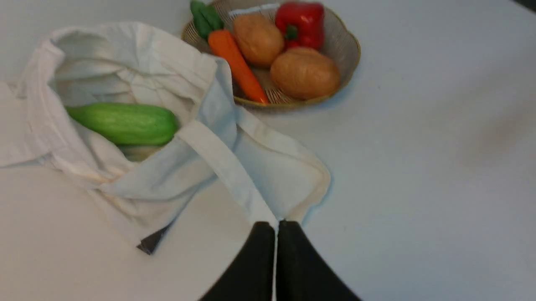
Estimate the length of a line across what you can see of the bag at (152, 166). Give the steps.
Physical size ≈ 20.9 cm
Edge pixels: (116, 228), (218, 58)
Size in the image = √((218 - 116)² + (228 - 58)²) = 198 px
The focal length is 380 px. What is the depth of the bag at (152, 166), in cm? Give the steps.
Depth = focal length · physical size / size in the image = 380 · 20.9 / 198 = 40.1 cm
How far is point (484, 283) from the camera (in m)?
0.383
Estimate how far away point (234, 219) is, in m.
0.397
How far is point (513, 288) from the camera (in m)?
0.383
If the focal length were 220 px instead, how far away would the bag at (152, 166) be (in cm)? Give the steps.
Depth = focal length · physical size / size in the image = 220 · 20.9 / 198 = 23.2 cm
